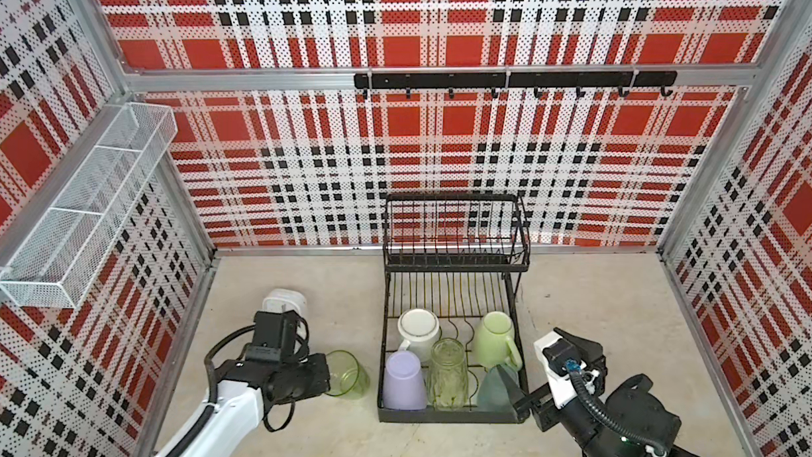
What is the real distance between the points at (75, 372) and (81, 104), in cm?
45.2
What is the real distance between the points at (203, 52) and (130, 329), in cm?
54.8
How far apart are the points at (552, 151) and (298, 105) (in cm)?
55.3
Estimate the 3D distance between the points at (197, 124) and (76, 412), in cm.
59.5
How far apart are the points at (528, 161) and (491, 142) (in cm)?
10.5
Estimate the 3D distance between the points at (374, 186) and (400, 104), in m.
0.218
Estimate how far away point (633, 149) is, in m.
1.065
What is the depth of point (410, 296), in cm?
111.0
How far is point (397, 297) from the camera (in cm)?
110.8
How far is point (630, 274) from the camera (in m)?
1.206
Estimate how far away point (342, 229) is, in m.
1.264
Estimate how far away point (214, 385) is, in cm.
57.6
